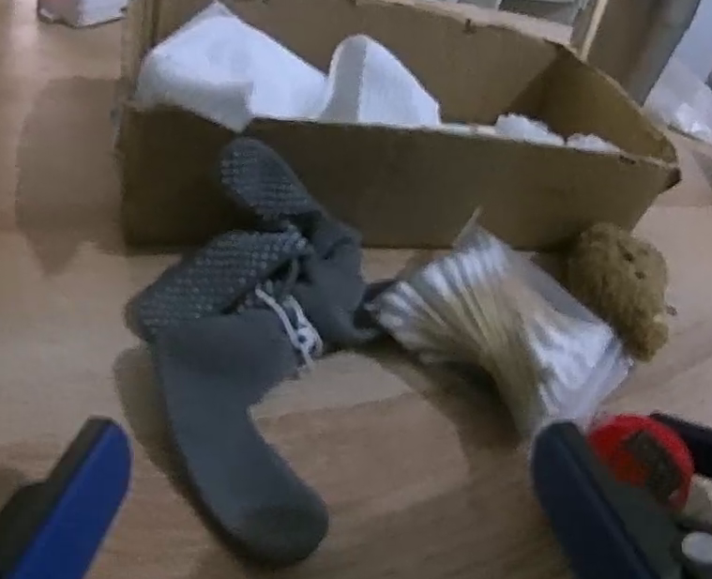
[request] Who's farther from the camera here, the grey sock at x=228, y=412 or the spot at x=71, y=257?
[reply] The spot at x=71, y=257
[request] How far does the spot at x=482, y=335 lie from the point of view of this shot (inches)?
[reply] Around 7.8 in
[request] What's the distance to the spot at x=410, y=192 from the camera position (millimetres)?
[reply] Around 222 mm
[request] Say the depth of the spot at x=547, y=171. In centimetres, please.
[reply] Around 22.7 cm
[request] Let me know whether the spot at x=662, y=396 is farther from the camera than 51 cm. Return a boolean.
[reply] False
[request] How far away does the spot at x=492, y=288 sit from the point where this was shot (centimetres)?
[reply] Around 20.7 cm
